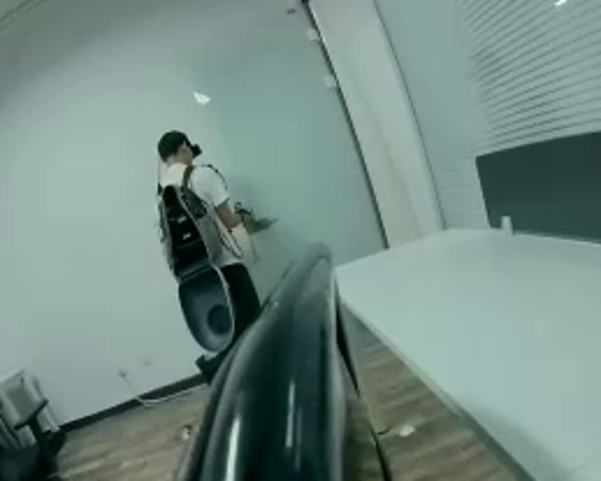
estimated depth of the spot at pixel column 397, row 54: 1.4 m
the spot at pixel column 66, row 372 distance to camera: 2.4 m
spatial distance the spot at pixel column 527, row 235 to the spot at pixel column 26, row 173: 3.2 m
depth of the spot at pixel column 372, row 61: 1.7 m
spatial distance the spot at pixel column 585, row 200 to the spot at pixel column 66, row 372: 3.3 m
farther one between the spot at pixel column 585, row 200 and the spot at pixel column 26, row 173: the spot at pixel column 26, row 173
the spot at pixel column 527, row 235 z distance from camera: 0.9 m
